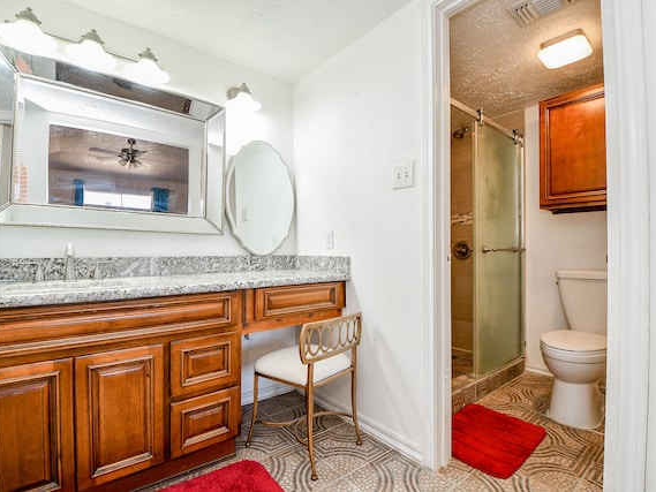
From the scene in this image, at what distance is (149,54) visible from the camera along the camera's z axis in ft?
5.55

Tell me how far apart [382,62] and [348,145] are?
1.47 feet

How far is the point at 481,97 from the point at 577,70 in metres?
0.57

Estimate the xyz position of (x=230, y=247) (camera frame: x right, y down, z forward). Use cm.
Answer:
(-61, 1, 210)

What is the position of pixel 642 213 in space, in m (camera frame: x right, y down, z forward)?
(0.85, -0.09, 0.91)

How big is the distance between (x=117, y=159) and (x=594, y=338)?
113 inches

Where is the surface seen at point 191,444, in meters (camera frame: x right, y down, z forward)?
(-0.57, 0.82, 1.41)

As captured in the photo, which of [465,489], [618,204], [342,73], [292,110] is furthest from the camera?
[292,110]

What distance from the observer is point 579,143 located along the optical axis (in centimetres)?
217

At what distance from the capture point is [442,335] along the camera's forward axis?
1542mm

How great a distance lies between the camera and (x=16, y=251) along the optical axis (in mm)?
1494

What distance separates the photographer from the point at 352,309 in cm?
193

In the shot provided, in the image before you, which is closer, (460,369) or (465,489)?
(465,489)

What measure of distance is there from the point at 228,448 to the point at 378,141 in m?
1.65

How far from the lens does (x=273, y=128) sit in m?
2.29

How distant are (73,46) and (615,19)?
6.85ft

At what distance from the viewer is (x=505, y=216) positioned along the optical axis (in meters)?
2.57

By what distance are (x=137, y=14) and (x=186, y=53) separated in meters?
0.29

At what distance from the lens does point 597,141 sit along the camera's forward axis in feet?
6.89

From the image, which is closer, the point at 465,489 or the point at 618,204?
the point at 618,204

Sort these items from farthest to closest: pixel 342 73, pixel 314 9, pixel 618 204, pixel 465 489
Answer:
1. pixel 342 73
2. pixel 314 9
3. pixel 465 489
4. pixel 618 204

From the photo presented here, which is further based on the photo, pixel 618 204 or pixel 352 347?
pixel 352 347

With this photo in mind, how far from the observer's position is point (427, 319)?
1526 mm
